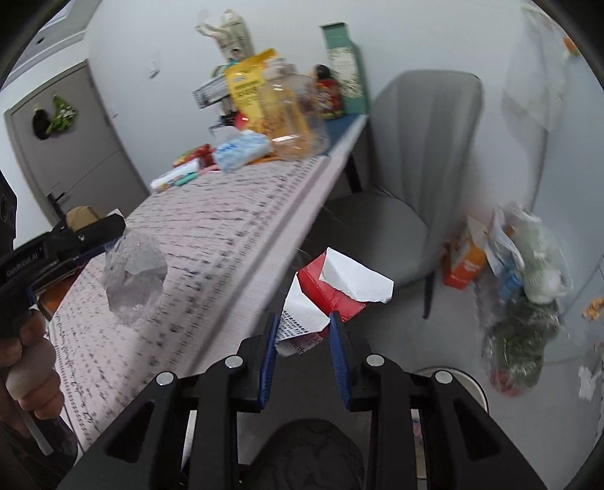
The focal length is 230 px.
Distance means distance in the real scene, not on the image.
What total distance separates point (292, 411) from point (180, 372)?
0.767 metres

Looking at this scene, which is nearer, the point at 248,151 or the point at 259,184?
the point at 259,184

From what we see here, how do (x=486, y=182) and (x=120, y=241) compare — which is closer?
(x=120, y=241)

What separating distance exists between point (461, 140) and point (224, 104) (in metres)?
0.831

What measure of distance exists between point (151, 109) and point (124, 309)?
60.50 inches

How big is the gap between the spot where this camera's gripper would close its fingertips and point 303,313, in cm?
0.5

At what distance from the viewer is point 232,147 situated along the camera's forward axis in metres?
0.493

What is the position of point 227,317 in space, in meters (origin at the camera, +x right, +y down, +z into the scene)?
(-0.074, 0.058, 0.217)

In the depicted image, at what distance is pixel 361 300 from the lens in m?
0.130

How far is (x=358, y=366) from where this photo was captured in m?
0.076

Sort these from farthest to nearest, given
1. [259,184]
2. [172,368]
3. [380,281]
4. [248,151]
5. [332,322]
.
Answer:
1. [248,151]
2. [259,184]
3. [172,368]
4. [380,281]
5. [332,322]

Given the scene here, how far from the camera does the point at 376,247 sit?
2.051 feet

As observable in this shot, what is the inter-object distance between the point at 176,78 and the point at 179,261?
1.178m

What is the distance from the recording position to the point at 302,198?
335mm

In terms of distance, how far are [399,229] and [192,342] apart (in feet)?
2.045

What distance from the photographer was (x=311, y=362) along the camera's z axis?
0.894m

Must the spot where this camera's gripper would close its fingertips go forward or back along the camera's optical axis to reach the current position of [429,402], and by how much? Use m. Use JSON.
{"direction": "back", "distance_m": 0.072}

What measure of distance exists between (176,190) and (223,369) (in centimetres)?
65.1

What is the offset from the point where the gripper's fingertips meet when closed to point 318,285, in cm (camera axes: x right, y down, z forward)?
(0.9, -1.9, 2.1)

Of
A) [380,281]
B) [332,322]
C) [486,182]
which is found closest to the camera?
[332,322]

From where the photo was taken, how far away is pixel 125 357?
0.676 feet

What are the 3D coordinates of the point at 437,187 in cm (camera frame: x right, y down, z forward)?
(32.3, -17.1, 46.6)

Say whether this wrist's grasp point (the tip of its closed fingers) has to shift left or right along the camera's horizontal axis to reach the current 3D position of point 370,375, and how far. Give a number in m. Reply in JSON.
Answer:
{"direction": "right", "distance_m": 0.023}

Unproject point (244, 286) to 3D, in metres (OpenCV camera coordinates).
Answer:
(-0.062, 0.030, 0.241)

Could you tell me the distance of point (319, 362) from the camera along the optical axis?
0.888m

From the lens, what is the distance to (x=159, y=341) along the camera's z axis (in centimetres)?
21.4

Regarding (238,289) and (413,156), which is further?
(413,156)
